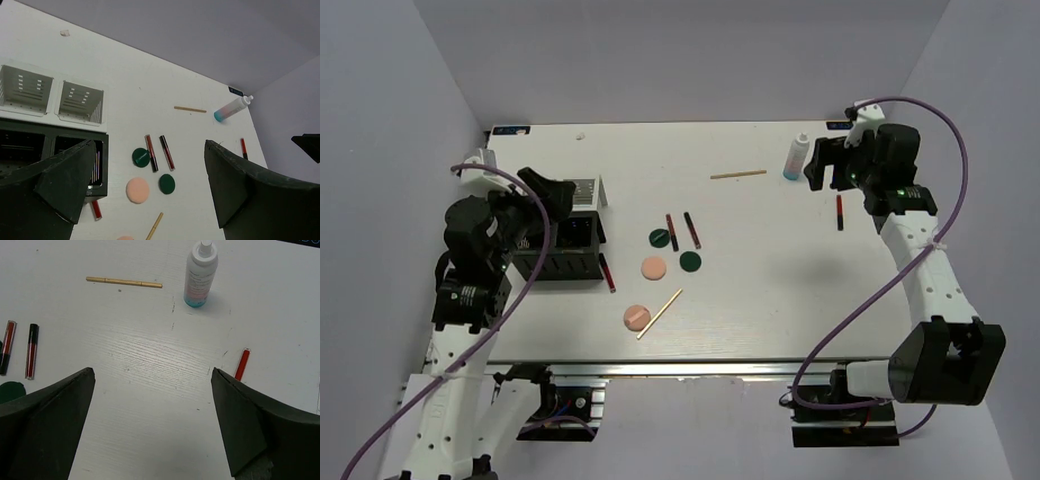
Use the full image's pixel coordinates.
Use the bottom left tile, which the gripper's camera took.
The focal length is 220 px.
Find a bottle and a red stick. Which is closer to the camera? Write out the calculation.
Bottle: pixel (200, 274), depth ≈ 30.8 cm
Red stick: pixel (241, 364), depth ≈ 37.9 cm
Depths: 30.8 < 37.9
Answer: bottle
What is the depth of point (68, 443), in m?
0.11
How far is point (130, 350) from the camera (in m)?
0.40
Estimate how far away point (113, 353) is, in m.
0.40
